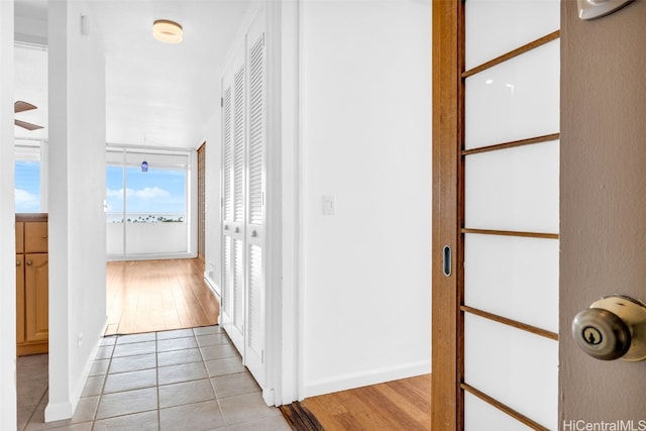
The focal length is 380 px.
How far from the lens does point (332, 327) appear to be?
2.26 metres

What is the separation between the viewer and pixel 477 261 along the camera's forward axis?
45.4 inches

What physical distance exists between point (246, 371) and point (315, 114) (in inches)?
69.7

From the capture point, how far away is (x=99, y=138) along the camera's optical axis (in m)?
3.20

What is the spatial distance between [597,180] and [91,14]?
3.38m

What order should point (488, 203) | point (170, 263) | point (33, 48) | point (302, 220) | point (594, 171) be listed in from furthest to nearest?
point (170, 263) > point (33, 48) > point (302, 220) > point (488, 203) > point (594, 171)

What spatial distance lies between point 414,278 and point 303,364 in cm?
89

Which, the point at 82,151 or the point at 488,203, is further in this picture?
the point at 82,151

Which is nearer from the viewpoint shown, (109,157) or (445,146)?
(445,146)

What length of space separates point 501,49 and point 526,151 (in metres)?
0.31

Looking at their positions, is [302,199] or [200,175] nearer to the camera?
[302,199]

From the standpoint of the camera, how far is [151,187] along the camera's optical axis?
29.5 feet

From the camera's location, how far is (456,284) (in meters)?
1.20

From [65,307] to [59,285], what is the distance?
123 mm

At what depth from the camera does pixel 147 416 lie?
2057 mm

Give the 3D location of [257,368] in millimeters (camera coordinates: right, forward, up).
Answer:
(-409, 2416, -964)

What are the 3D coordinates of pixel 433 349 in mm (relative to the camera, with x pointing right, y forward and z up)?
(374, 1300, -454)

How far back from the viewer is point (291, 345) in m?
2.13

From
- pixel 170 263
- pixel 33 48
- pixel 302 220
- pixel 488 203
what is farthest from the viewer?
pixel 170 263

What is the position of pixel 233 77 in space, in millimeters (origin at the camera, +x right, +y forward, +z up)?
(-767, 3299, 1187)

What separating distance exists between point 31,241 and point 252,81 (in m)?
2.01

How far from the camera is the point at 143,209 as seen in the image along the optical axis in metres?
8.91

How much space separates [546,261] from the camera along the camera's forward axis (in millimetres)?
942
